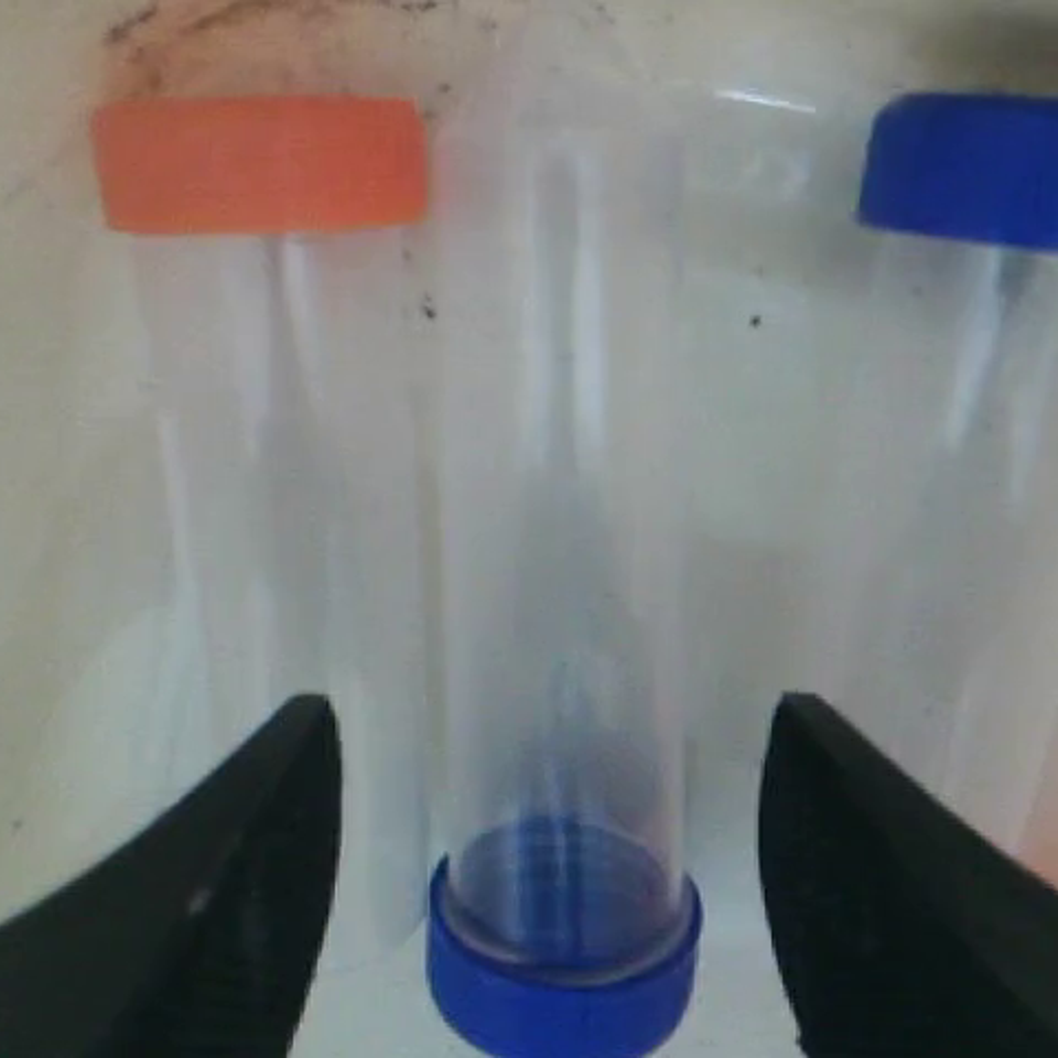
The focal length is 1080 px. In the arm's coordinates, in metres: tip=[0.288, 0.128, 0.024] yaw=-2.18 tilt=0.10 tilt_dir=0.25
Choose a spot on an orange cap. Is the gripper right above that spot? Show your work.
Orange cap: pixel (263, 164)
Spot straight below the gripper: (573, 670)
Gap right in the image ≈ -0.032 m
Gap up in the image ≈ 0.064 m
Image right, in the arm's axes = (cos(yaw), sin(yaw)) = (cos(-2.18), sin(-2.18)) = (-0.572, -0.820)
Image up, in the arm's axes = (-sin(yaw), cos(yaw)) = (0.820, -0.572)
Move = gap right · image right + gap up · image up = -0.032 · (-0.572, -0.820) + 0.064 · (0.820, -0.572) = (0.071, -0.010) m
Goal = tip + move = (0.288, 0.128) + (0.071, -0.010) = (0.359, 0.118) m
Distance to move = √(0.071² + (-0.010)²) = 0.072 m
Lined up (within 0.02 m)? 0.072 ≥ 0.02, so no
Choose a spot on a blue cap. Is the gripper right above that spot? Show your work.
Blue cap: pixel (1006, 170)
Spot straight below the gripper: (573, 670)
Gap right in the image ≈ 0.039 m
Gap up in the image ≈ 0.065 m
Image right, in the arm's axes = (cos(yaw), sin(yaw)) = (cos(-2.18), sin(-2.18)) = (-0.572, -0.820)
Image up, in the arm's axes = (-sin(yaw), cos(yaw)) = (0.820, -0.572)
Move = gap right · image right + gap up · image up = 0.039 · (-0.572, -0.820) + 0.065 · (0.820, -0.572) = (0.031, -0.069) m
Goal = tip + move = (0.288, 0.128) + (0.031, -0.069) = (0.319, 0.059) m
Distance to move = √(0.031² + (-0.069)²) = 0.076 m
Lined up (within 0.02 m)? 0.076 ≥ 0.02, so no
